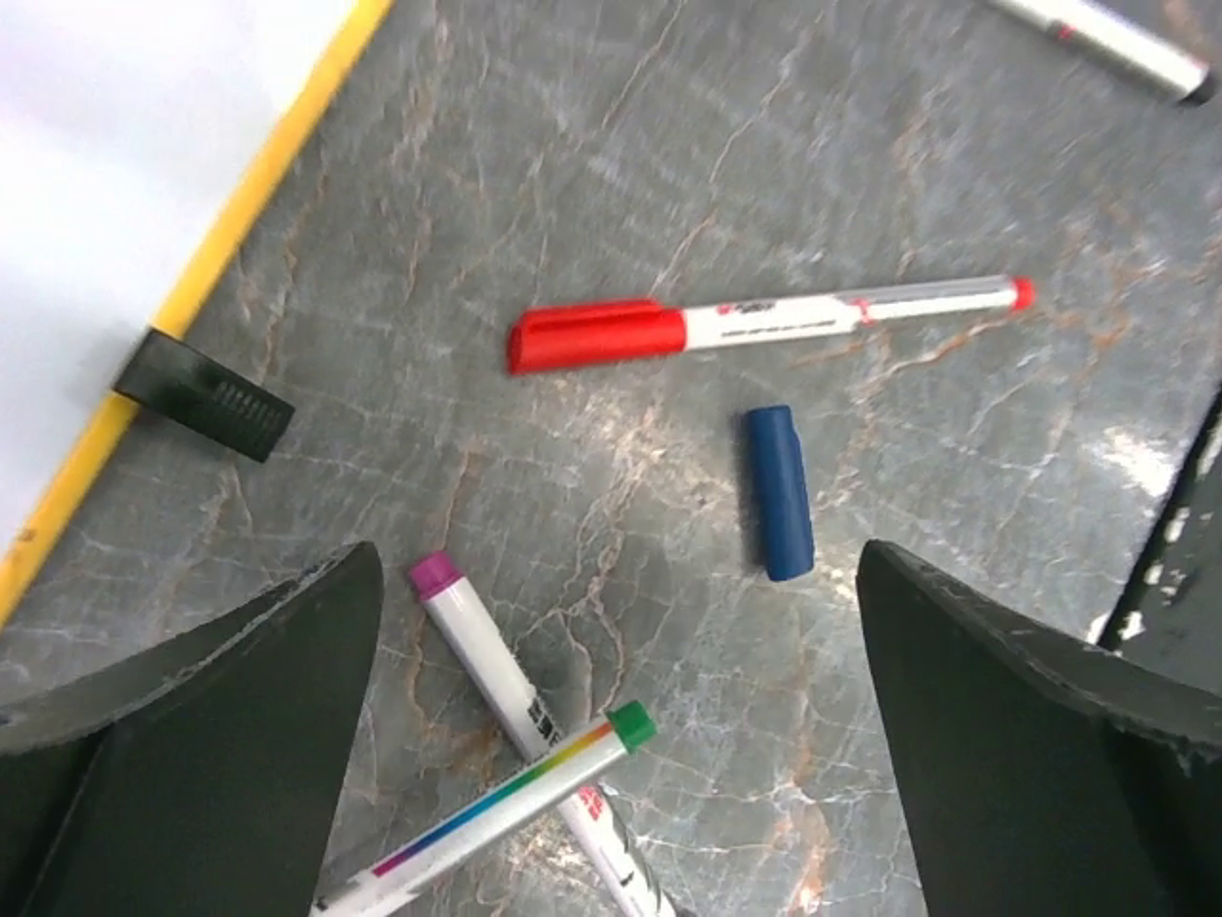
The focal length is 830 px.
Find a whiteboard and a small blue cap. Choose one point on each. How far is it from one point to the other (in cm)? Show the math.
Whiteboard: at (42, 128), depth ≈ 12.9 cm
Small blue cap: at (772, 438), depth ≈ 20.3 cm
Gap across the image ≈ 13.5 cm
Depth gap = 20.3 - 12.9 = 7.4 cm
Distance = sqrt(gap across the image^2 + depth gap^2) = sqrt(13.5^2 + 7.4^2) = 15.4 cm
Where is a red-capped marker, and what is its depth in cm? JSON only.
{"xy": [632, 329], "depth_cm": 19.1}
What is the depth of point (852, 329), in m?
0.22
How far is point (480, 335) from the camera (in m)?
0.19
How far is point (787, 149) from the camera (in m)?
0.22
